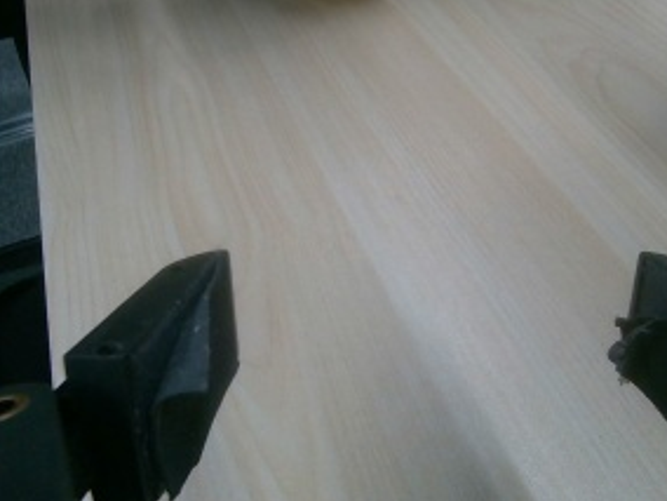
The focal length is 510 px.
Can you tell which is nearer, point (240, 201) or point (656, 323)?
point (656, 323)

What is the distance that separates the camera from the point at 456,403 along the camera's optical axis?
149mm

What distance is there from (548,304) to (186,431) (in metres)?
0.128

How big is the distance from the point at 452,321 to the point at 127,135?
164 mm

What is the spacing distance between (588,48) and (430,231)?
14.2 cm

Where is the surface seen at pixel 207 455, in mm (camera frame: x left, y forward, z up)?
(35, 150, -58)

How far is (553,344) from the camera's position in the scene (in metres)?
0.156

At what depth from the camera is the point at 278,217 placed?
0.198 meters

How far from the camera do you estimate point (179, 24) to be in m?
0.283

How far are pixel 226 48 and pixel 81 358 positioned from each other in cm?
23.3

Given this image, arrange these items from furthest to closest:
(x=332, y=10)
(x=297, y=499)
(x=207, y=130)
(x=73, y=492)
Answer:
(x=332, y=10)
(x=207, y=130)
(x=297, y=499)
(x=73, y=492)

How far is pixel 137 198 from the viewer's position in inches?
8.29

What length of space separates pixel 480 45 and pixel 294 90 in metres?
0.096

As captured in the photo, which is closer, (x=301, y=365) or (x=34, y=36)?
(x=301, y=365)

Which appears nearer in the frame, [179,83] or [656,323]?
[656,323]

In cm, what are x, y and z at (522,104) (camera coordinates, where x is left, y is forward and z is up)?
(-8.5, 22.2, 6.6)

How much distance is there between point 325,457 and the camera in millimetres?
145

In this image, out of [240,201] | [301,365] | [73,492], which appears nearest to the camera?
[73,492]

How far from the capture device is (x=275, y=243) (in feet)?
0.626

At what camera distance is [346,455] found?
0.145 m

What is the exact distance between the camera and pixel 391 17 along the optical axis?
0.271m

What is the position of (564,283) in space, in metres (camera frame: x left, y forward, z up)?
(-0.079, 0.168, -0.011)
